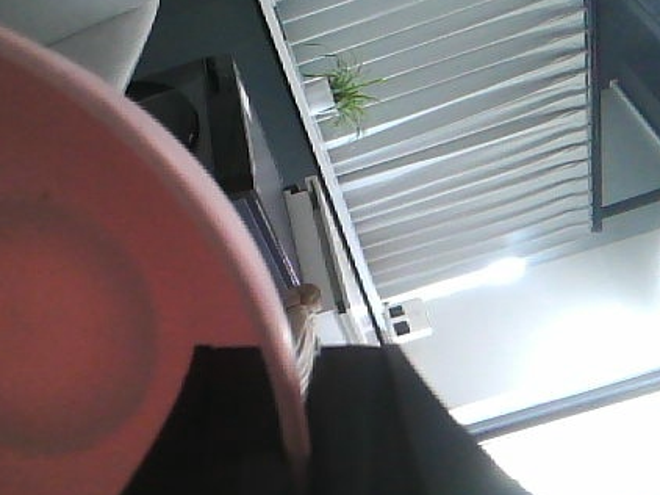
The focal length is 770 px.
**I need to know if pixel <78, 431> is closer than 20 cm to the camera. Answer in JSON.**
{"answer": true}

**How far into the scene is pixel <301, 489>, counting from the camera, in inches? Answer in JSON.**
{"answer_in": 3.6}

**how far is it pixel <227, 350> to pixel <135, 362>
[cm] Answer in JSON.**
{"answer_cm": 5.5}

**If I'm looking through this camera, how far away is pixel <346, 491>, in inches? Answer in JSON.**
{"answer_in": 3.5}

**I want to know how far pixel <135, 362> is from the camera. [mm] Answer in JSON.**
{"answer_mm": 163}

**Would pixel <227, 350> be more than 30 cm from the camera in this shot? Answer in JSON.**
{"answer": false}

